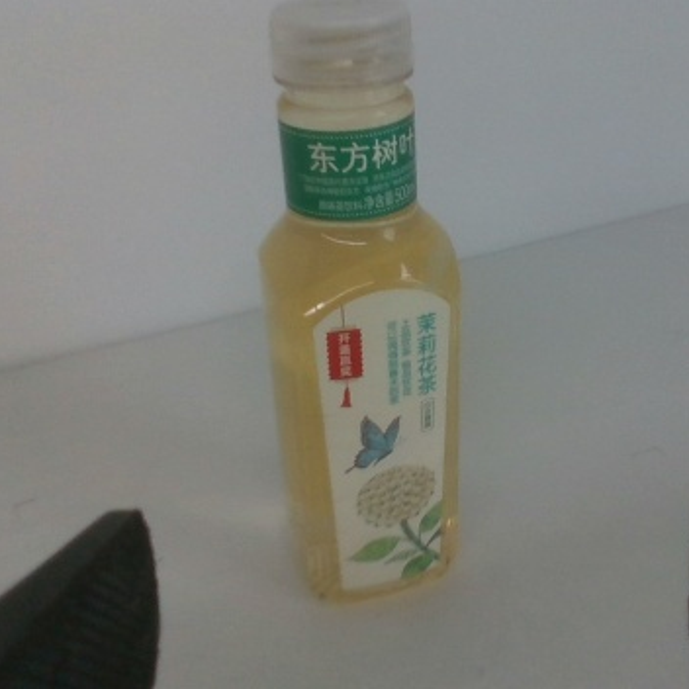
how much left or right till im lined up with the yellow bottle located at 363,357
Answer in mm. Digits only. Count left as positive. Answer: 15
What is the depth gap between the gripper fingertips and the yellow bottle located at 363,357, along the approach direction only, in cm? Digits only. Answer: 15.5
